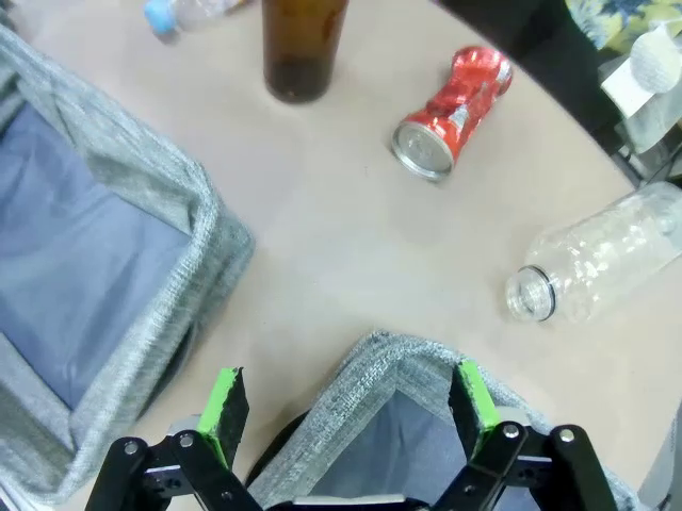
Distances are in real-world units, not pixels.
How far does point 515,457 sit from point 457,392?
43mm

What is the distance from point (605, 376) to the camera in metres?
0.30

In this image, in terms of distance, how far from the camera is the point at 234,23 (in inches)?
11.55

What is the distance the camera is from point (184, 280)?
158mm

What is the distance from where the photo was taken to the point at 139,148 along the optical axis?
0.16 m

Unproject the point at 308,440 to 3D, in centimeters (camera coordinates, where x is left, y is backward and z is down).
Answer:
(1.6, -17.2, 8.6)

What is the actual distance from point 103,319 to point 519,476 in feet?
0.87

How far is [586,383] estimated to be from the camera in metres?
0.29

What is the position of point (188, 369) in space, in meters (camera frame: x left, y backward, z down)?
(0.108, -0.249, 0.075)

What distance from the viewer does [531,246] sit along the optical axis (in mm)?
303

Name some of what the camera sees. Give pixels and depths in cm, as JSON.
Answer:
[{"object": "red can", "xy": [449, 113], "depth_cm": 26.1}, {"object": "Plastic basket", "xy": [96, 257], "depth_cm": 24.3}, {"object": "Can basket", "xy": [368, 368], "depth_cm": 18.1}, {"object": "upright brown bottle", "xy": [305, 48], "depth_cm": 22.1}, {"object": "tabletop", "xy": [352, 234], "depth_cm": 28.0}]

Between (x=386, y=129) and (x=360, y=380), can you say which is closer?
(x=360, y=380)

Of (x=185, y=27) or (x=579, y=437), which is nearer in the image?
(x=579, y=437)

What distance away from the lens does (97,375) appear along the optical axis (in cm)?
22.9

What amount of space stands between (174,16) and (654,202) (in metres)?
0.46

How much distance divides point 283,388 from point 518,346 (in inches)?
7.43

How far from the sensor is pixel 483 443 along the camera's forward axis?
9.5 cm

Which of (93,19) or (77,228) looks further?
(93,19)
